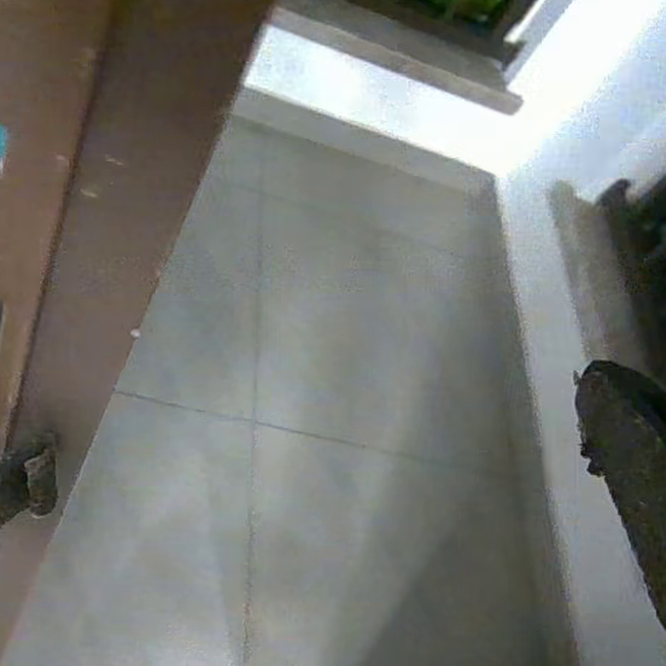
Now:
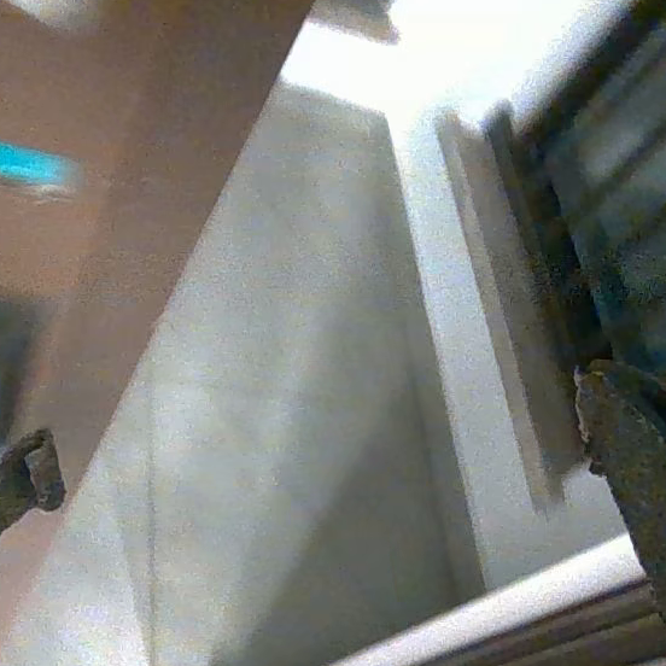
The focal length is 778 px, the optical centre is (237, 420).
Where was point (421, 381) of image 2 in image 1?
[521, 451]
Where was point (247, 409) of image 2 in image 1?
[343, 472]
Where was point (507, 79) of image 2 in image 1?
[627, 152]
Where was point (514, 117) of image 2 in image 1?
[633, 192]
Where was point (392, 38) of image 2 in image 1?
[511, 109]
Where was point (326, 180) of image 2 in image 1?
[429, 240]
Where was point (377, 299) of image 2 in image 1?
[477, 364]
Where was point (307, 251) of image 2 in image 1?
[407, 312]
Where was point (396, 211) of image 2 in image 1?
[499, 274]
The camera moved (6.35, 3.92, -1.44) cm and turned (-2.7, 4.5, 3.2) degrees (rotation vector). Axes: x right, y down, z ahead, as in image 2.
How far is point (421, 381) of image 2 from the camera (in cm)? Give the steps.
Same point in image 1: (521, 451)
Lens distortion: small
Without the rotation = (521, 451) rotated by (2.7, -4.5, -3.2) degrees = (454, 400)
Disparity in x = 454 - 421 = 33 px
Pixels from centre = 454 - 237 = 217 px
Depth = (focal length * move right - pixels from centre * move ahead) / disparity = (778 * 6.35 - 217 * (-1.44)) / 33 = (4940.3 - (-312.48)) / 33 = 5252.78 / 33 = 159.2 cm
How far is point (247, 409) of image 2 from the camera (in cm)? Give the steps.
Same point in image 1: (343, 472)
Lens distortion: small
Without the rotation = (343, 472) rotated by (2.7, -4.5, -3.2) degrees = (283, 431)
Disparity in x = 283 - 247 = 36 px
Pixels from centre = 283 - 237 = 46 px
Depth = (focal length * move right - pixels from centre * move ahead) / disparity = (778 * 6.35 - 46 * (-1.44)) / 36 = (4940.3 - (-66.24)) / 36 = 5006.54 / 36 = 139.1 cm
